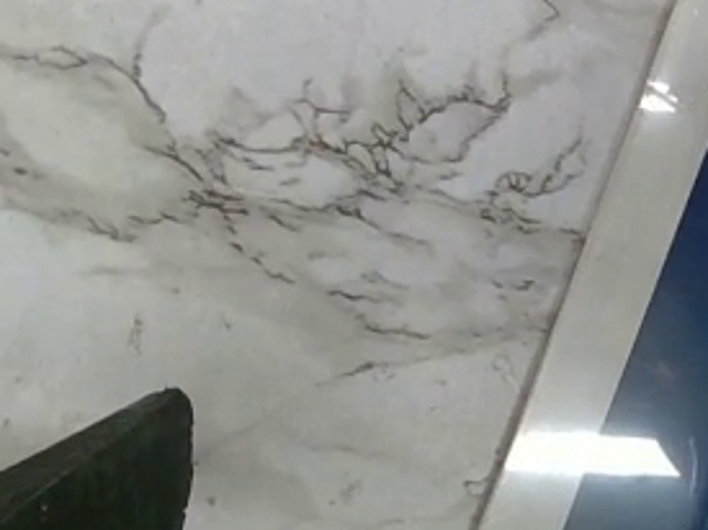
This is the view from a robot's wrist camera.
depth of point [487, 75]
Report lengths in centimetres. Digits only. 27.4
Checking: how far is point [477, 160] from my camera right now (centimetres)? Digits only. 27.7
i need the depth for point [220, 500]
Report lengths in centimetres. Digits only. 28.0
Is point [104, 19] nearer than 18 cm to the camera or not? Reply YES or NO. NO.
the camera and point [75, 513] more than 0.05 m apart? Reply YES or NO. YES.
